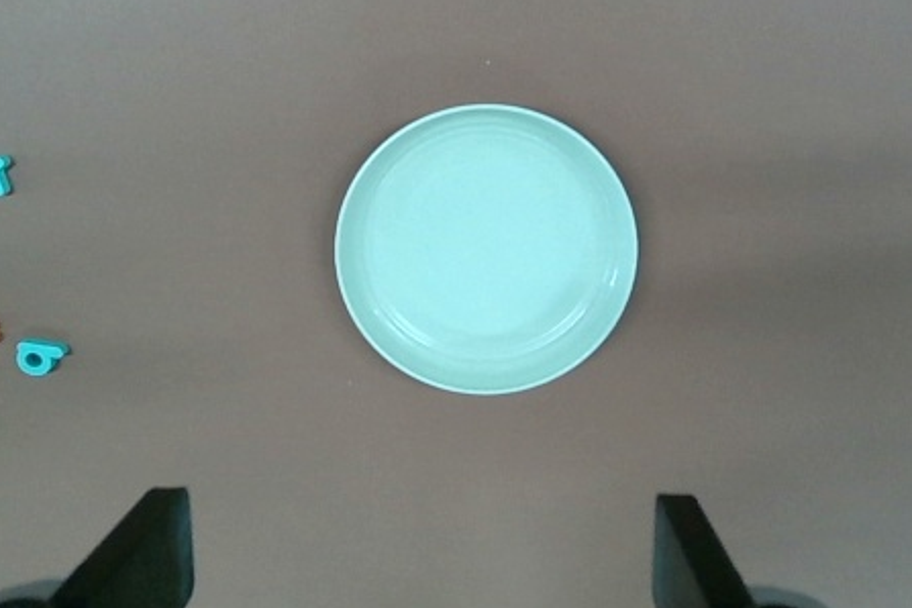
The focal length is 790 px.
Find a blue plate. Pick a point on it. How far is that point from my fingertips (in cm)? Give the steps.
Where the fingertips would meet: at (430, 511), depth ≈ 16.4 cm
Blue plate: at (484, 225), depth ≈ 53.4 cm
Forward = object depth − fingertip depth = 53.4 − 16.4 = 37.0 cm
Right of the fingertips ≈ 1.2 cm
Down from the fingertips ≈ -5.9 cm
Straight-line distance = √(forward² + right² + down²) = √(37.0² + 1.2² + (-5.9)²) = 37.5 cm
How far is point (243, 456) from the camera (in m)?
0.58
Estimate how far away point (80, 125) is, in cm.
51.9
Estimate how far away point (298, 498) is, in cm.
59.3
